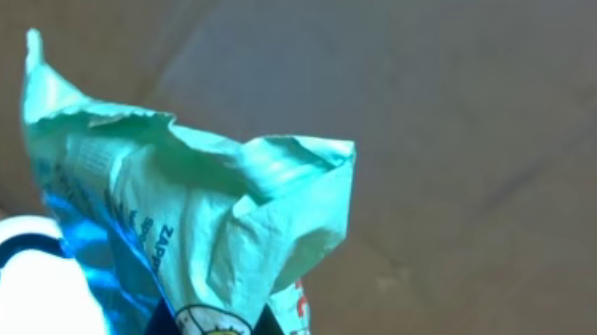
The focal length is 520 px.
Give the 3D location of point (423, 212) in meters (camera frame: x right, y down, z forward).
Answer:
(0.055, 0.020, 0.241)

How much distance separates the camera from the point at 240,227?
0.261ft

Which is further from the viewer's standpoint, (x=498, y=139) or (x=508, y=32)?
(x=498, y=139)

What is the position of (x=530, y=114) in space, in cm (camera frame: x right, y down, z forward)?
(8.7, -2.1, 20.8)

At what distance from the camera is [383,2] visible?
0.193m

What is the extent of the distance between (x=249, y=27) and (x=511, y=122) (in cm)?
10.9

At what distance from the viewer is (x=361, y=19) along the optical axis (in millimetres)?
198

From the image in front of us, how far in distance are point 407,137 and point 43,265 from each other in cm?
15.0

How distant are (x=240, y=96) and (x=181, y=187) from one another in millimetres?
146

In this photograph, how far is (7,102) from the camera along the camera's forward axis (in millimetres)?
250

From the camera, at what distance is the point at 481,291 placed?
0.853ft

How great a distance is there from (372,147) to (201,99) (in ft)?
0.255

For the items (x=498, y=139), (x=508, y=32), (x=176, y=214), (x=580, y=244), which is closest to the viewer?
(x=176, y=214)

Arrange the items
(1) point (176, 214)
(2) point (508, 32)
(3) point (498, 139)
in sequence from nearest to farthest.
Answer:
(1) point (176, 214)
(2) point (508, 32)
(3) point (498, 139)

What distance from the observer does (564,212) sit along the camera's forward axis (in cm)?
22.9

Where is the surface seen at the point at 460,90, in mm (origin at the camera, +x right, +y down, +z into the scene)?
(61, -30, 207)

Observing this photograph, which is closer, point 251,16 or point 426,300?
point 251,16

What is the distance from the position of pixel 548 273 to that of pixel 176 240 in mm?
213

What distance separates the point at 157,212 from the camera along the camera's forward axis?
0.083 m

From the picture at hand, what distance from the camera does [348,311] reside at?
284 millimetres

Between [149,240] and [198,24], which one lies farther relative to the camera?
[198,24]

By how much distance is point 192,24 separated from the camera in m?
0.210

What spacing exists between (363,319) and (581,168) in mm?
130
